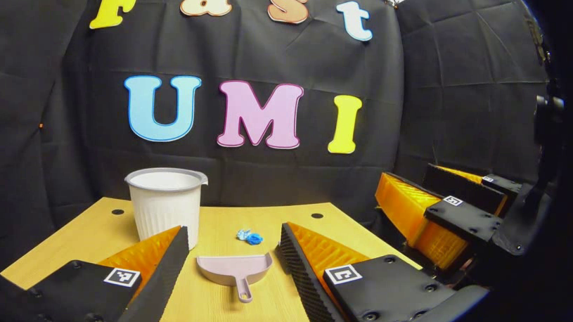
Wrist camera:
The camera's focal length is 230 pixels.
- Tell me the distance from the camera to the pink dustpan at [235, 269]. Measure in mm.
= 523
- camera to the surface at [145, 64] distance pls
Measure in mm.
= 714
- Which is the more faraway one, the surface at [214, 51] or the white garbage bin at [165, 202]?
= surface at [214, 51]
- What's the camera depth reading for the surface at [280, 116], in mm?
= 928
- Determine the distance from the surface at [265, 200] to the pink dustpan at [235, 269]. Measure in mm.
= 488
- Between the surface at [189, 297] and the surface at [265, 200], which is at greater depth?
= surface at [265, 200]
